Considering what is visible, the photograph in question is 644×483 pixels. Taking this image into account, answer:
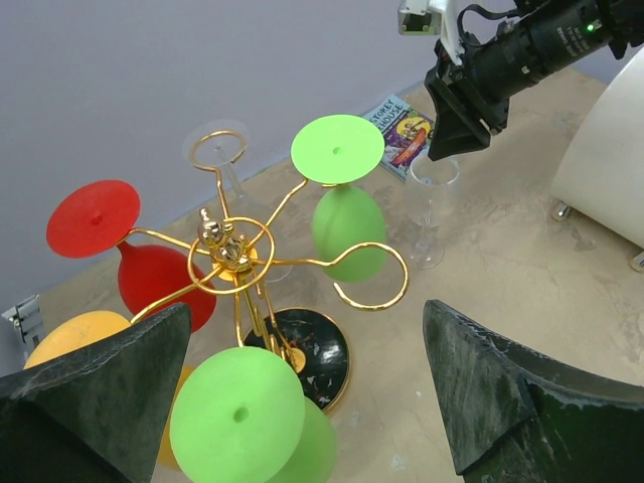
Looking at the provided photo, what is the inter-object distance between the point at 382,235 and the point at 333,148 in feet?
0.425

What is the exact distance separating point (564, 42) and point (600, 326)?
1.244ft

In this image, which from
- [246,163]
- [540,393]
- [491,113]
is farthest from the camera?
[246,163]

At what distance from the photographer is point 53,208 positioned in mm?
581

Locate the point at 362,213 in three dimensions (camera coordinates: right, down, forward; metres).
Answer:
(0.034, -0.030, 0.377)

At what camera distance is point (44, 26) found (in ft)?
1.458

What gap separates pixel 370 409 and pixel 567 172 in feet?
1.324

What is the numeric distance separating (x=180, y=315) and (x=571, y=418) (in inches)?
4.64

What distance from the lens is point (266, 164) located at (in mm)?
761

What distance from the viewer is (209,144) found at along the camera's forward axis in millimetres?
343

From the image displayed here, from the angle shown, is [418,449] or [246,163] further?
[246,163]

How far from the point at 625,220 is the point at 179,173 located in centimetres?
66.4

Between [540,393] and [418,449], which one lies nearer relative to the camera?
[540,393]

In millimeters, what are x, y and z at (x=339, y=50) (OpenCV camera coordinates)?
(22, -346, 694)

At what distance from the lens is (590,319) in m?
0.525

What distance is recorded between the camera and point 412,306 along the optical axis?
564mm

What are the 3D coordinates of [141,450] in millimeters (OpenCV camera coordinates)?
(-51, 56, 107)

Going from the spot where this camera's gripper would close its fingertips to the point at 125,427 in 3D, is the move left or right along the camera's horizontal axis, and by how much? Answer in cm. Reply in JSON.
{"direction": "left", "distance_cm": 4.3}

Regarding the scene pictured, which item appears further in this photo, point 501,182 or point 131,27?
point 501,182

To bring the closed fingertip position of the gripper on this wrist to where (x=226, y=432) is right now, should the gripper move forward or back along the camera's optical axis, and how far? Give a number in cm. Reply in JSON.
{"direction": "forward", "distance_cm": 6.2}

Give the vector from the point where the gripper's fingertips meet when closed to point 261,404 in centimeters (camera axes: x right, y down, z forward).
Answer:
(-2.8, 6.4, 6.8)

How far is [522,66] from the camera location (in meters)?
0.349

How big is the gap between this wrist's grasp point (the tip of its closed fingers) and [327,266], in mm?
114

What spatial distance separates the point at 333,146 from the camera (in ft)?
1.055

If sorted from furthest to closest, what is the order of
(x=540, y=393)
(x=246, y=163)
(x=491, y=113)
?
(x=246, y=163) → (x=491, y=113) → (x=540, y=393)

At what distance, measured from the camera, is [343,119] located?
331mm

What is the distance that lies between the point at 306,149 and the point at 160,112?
37.1 cm
